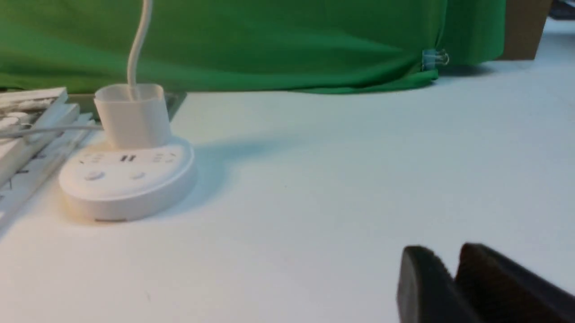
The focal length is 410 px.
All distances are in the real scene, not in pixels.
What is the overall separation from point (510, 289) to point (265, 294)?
0.843 feet

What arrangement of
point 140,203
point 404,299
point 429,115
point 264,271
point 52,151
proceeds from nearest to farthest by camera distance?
point 404,299 → point 264,271 → point 140,203 → point 52,151 → point 429,115

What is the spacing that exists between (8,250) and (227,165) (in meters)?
0.23

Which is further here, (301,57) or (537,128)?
(301,57)

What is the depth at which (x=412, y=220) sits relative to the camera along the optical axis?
398 mm

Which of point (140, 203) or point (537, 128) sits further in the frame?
point (537, 128)

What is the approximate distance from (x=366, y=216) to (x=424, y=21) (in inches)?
16.20

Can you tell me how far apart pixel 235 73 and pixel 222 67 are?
0.02 m

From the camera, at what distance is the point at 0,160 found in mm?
422

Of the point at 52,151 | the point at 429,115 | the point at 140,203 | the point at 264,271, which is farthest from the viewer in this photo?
the point at 429,115

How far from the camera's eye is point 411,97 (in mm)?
676

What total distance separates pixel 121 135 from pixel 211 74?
0.917 ft

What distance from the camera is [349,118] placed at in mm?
613

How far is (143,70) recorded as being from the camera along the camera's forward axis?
0.68 metres

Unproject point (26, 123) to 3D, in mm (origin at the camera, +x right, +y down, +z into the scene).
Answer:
(-311, -52, 471)

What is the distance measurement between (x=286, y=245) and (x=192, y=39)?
1.401 ft

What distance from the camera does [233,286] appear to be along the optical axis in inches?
13.03

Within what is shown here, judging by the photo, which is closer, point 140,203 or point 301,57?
point 140,203

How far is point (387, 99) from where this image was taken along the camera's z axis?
671 millimetres

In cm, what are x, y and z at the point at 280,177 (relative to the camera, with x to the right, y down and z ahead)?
(-1.8, 1.0, 47.2)

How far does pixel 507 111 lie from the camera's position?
616mm

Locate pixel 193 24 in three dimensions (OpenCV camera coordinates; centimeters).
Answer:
(-16.1, -22.7, 64.0)

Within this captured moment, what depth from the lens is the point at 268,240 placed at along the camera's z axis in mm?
378
